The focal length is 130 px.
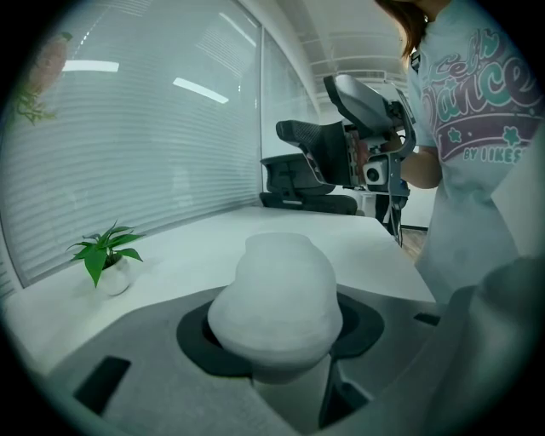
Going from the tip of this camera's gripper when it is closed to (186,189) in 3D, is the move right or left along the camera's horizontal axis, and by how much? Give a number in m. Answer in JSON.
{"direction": "left", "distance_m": 0.327}

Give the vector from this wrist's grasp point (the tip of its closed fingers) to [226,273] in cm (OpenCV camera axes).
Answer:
(-8.1, 2.7, 6.0)

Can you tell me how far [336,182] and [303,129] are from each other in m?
0.084

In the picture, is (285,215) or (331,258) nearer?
(331,258)

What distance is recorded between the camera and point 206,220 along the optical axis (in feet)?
1.419

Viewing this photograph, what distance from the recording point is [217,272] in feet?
0.559

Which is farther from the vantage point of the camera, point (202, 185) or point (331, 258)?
point (202, 185)

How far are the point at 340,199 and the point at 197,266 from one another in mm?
512

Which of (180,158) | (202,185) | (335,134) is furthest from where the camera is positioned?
(202,185)

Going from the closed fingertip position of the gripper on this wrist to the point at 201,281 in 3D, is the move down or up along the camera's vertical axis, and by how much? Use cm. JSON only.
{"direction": "down", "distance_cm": 3.4}

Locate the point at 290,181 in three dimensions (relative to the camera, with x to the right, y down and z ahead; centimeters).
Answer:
(5.2, -14.2, 49.2)

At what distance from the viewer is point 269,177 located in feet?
1.886

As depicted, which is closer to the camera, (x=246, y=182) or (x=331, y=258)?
(x=331, y=258)

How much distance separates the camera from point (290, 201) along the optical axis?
54.7 cm

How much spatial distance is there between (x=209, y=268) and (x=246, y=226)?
0.193m

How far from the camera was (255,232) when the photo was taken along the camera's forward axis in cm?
31.9

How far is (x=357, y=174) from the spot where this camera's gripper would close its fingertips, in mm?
159

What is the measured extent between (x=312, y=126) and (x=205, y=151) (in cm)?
46.0

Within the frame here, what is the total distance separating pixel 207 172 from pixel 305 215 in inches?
16.43

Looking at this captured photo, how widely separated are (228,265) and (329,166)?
0.697 feet

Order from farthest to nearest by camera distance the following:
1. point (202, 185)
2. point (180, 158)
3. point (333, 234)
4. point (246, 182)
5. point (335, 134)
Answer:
point (246, 182), point (202, 185), point (180, 158), point (333, 234), point (335, 134)

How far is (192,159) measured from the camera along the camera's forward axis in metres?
0.394

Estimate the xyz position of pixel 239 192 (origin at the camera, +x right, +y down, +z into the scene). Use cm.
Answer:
(-19.1, -12.7, 63.0)

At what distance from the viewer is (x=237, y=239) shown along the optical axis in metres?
0.278

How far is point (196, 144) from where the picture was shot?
392 mm

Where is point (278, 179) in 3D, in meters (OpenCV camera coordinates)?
(0.006, -0.165, 0.533)

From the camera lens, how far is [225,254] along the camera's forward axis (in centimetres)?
22.0
